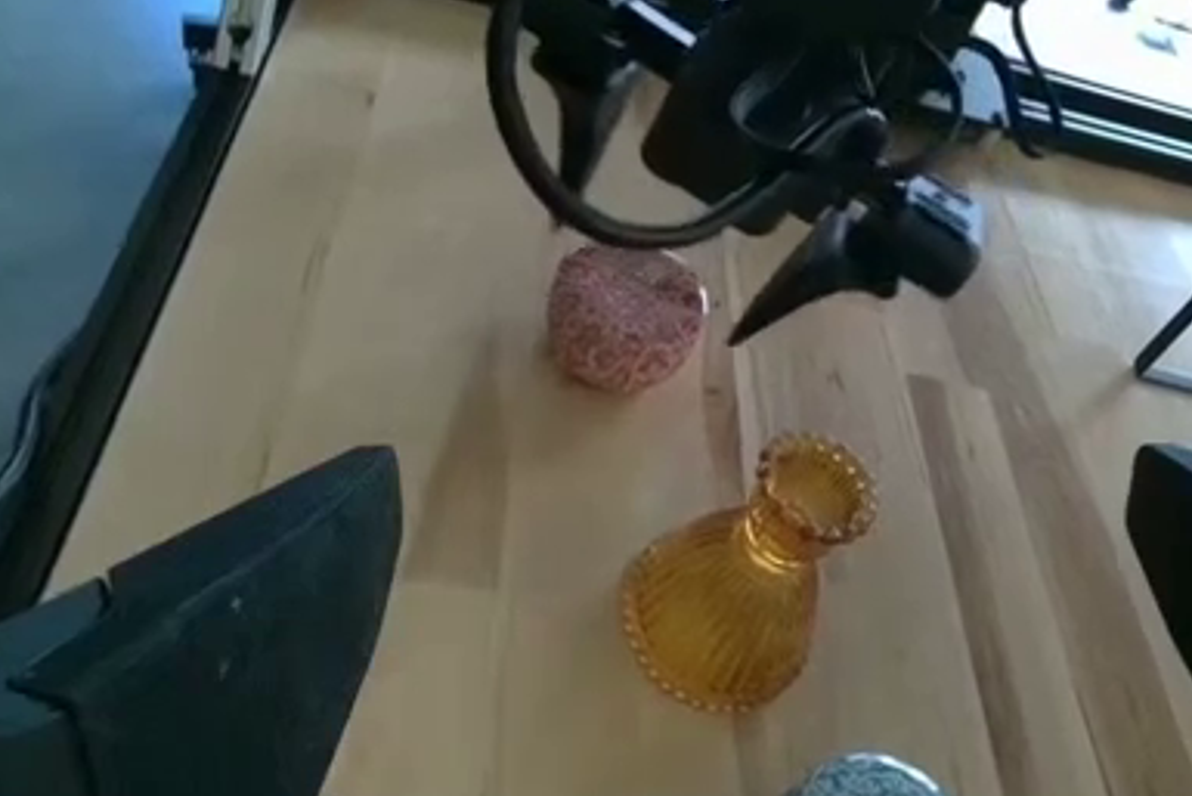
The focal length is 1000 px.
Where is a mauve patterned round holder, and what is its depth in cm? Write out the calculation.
Pixel: (626, 295)
Edge pixels: (549, 319), (704, 319)
Size in pixels = 704 - 549 = 155 px
Real size ≈ 6.2 cm
Depth = focal length · real size / size in pixels = 1000 · 6.2 / 155 = 40.0 cm
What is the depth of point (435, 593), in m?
0.335
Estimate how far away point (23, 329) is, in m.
1.244
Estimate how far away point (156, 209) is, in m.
0.404
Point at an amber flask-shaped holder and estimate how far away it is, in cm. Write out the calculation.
Pixel: (722, 577)
Edge pixels: (708, 516), (810, 636)
Size in pixels = √((810 - 708)² + (636 - 516)²) = 157 px
Real size ≈ 5.6 cm
Depth = focal length · real size / size in pixels = 1000 · 5.6 / 157 = 35.7 cm
